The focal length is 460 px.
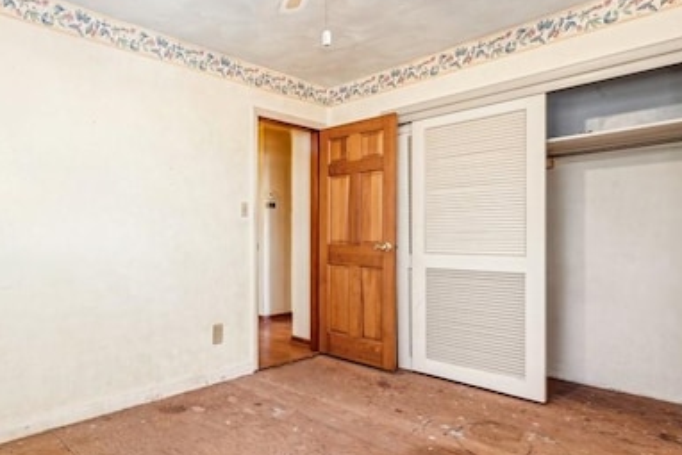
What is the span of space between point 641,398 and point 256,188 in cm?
296

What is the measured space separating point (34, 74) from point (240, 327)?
2176mm

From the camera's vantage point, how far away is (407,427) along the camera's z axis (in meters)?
2.70

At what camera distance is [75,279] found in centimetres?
244

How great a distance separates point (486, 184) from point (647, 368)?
1582 millimetres

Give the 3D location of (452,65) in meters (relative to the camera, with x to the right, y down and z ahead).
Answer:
(0.75, -1.17, 3.55)

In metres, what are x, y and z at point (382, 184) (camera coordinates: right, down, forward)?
(0.28, -0.33, 3.72)

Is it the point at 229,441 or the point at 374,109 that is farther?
the point at 374,109

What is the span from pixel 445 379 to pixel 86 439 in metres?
2.49

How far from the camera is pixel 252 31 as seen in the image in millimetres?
2939

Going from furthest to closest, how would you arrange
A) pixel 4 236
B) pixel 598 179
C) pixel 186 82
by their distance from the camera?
pixel 598 179 → pixel 186 82 → pixel 4 236

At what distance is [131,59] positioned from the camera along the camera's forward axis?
273 centimetres

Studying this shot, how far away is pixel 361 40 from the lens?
10.6 feet

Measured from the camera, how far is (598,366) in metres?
3.62

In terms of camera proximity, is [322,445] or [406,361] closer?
[322,445]

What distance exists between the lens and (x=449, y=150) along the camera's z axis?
3.59 metres

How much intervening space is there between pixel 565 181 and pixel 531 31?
1.13m

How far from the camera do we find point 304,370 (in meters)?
3.65

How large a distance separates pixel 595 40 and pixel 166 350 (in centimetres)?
324

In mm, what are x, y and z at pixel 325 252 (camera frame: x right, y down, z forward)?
(-175, 224, 4080)

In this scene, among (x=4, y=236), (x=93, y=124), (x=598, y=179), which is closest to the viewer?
(x=4, y=236)

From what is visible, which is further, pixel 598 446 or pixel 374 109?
pixel 374 109

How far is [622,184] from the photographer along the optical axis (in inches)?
139
